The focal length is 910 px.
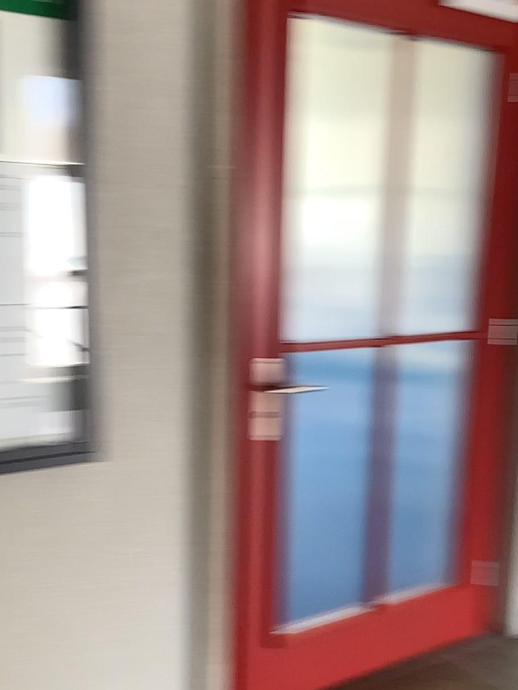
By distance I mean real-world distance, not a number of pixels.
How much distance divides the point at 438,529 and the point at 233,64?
5.44 feet

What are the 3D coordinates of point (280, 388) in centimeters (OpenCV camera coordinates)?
(6, 13, 260)

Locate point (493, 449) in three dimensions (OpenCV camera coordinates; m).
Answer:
(0.82, 0.36, 3.13)

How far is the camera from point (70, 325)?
2127 mm

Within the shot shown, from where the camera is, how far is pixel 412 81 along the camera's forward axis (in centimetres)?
273

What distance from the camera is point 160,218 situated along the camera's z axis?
2.25 metres

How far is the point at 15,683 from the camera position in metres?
2.19

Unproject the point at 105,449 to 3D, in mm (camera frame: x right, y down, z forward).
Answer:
(-375, 254, 2245)

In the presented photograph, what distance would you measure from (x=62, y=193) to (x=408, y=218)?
113 centimetres

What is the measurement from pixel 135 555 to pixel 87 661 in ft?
0.95

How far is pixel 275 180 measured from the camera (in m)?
2.47

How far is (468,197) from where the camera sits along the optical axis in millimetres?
2944

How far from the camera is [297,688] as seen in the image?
9.00 feet

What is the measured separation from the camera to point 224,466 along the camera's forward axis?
2.47 metres

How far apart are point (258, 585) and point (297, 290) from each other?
2.81 feet

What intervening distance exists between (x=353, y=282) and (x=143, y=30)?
92cm

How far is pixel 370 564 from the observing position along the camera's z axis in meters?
2.90

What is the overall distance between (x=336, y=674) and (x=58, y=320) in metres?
1.49
